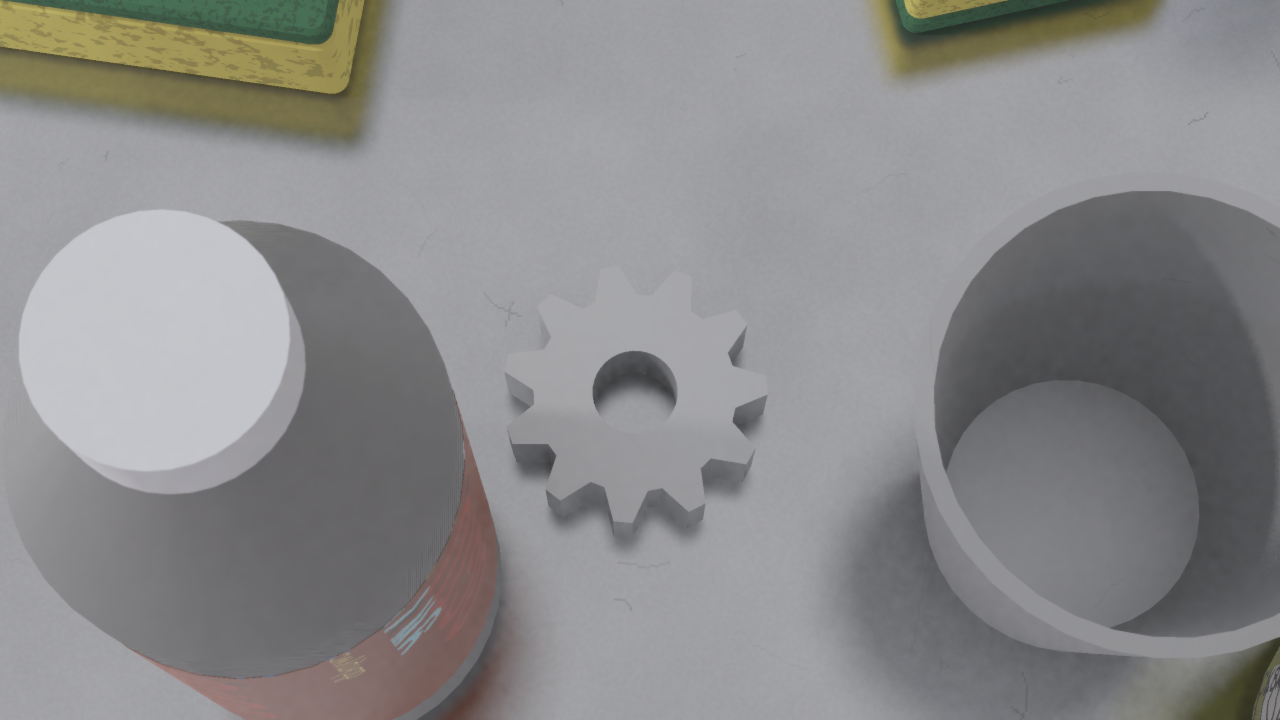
Which is farther away in this picture, the bottle at (251,468) or the point at (598,439)?
the point at (598,439)
Does the camera see the point at (29,702) at a greater distance than the point at (338,416)?
yes
Where along the depth axis is the point at (540,277), counting from the camera (m)?
0.433 m
What depth would a depth sensor at the camera report for the point at (4,503) (m)?
0.423 m
Quick one: depth of the point at (622,492) (m)?
0.407 m
how far away is the point at (1087,429) from the camera in this shot
(Unit: m)
0.423 m
